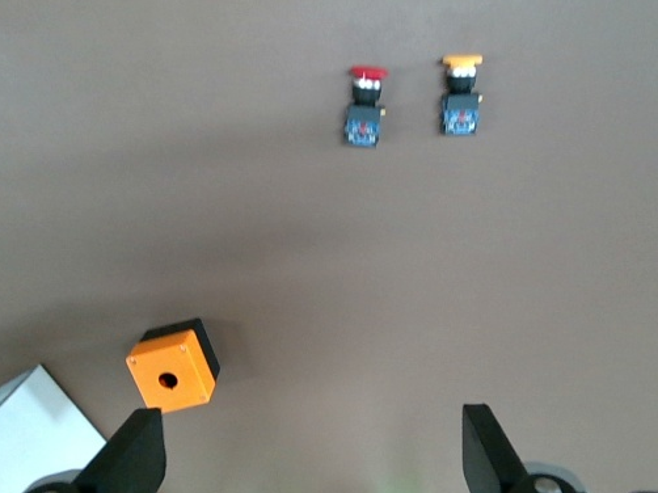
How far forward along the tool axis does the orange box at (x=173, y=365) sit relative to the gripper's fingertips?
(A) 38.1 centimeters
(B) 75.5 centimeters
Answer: (A) 38.1 centimeters
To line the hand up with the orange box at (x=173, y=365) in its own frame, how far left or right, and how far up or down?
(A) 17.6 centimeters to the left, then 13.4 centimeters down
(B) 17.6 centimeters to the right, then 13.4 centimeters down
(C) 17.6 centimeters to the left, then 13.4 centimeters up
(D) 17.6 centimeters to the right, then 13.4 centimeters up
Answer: (A) 17.6 centimeters to the left, then 13.4 centimeters down
